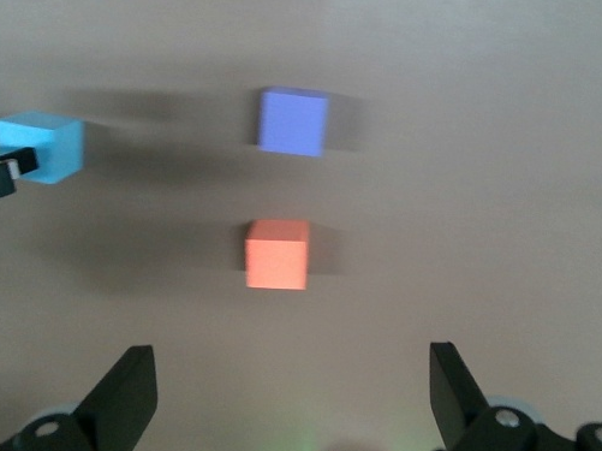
Does the blue block sit on the left-hand side of the gripper in this picture? Yes.
Vertical misalignment, gripper frame, to the blue block: how much and which way? Reply in plain English. To line the gripper up with the blue block in its own frame, it must move 59 millimeters up.
So how far away from us is the blue block in this picture? Reply in plain English. The estimated depth of the blue block from the camera is 480 millimeters.
